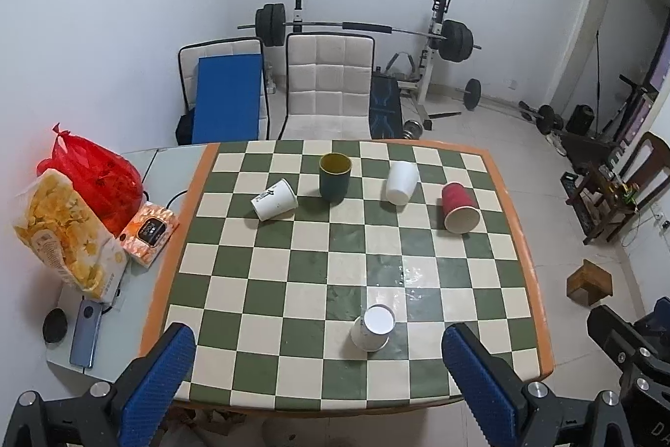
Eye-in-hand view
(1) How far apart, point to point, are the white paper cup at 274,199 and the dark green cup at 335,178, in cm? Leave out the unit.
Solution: 14.2
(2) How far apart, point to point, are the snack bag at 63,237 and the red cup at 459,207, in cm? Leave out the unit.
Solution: 82.8
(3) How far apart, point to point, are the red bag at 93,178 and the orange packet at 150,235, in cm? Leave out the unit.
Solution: 20.3
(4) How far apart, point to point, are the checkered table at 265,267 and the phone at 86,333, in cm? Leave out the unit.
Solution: 46.2
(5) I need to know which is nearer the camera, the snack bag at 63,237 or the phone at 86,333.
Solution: snack bag
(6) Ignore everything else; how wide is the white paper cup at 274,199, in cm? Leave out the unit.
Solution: 6.7
